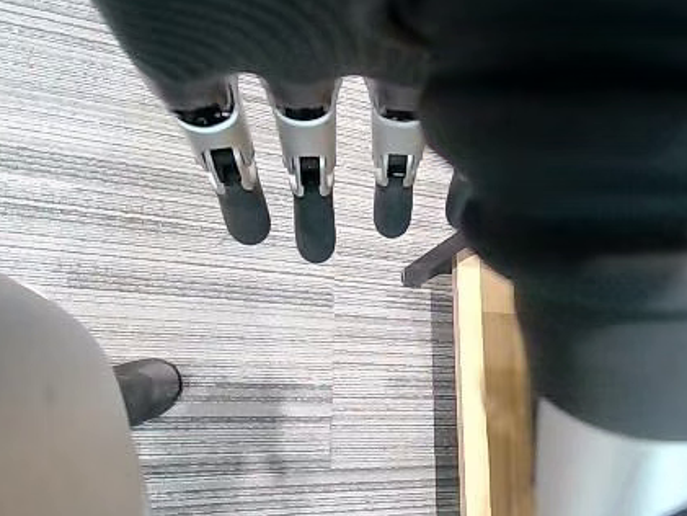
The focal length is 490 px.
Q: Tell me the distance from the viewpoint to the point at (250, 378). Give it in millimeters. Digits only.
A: 542
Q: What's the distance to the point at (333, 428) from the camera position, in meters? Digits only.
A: 0.557
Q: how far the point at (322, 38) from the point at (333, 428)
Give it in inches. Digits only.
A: 21.2
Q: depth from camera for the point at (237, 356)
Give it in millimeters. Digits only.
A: 545
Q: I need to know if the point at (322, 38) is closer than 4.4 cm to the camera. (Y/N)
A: N.
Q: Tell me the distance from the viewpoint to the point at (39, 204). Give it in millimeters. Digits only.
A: 526
